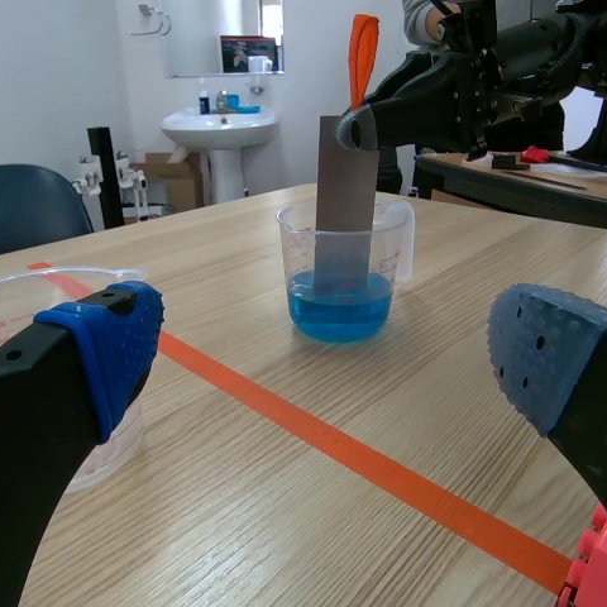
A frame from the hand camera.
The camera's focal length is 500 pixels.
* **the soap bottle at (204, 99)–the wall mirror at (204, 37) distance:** 27.9 centimeters
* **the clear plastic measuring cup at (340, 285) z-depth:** 33.8 centimeters
